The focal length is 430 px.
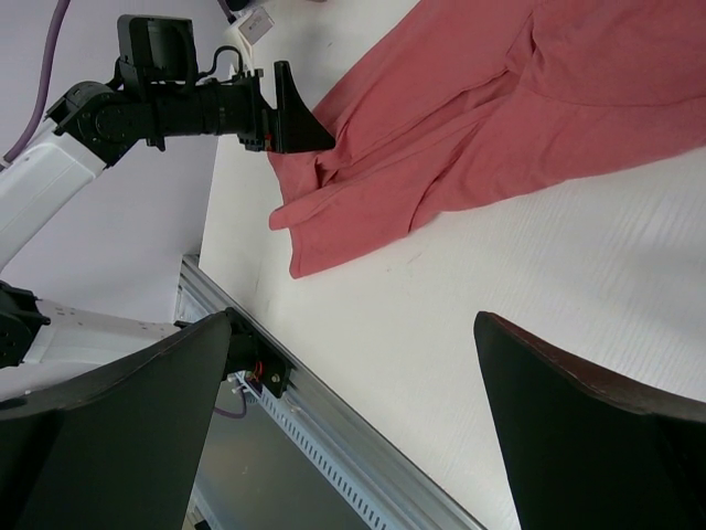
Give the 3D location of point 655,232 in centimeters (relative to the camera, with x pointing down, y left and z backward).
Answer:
(-2.7, -24.9, -35.1)

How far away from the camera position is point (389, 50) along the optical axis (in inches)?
19.96

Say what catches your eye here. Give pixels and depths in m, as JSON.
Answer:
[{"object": "red shirt", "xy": [496, 122], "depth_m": 0.425}]

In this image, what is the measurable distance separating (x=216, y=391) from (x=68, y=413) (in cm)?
7.3

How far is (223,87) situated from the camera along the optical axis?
486mm

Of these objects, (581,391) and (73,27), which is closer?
(581,391)

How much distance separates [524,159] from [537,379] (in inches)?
13.85

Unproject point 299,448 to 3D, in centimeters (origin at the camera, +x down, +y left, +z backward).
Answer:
(28.5, 8.5, -66.7)

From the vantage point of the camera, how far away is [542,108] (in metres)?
0.400

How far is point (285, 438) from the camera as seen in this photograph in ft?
2.269

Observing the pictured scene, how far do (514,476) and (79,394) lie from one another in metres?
0.106

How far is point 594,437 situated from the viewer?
3.00 inches

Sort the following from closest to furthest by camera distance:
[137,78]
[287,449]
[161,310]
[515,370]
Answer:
[515,370]
[137,78]
[287,449]
[161,310]

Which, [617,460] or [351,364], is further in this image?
[351,364]

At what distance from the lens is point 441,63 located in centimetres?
47.5

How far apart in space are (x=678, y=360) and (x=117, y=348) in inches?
23.07

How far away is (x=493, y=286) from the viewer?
447mm

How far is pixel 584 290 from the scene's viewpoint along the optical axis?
0.391 meters
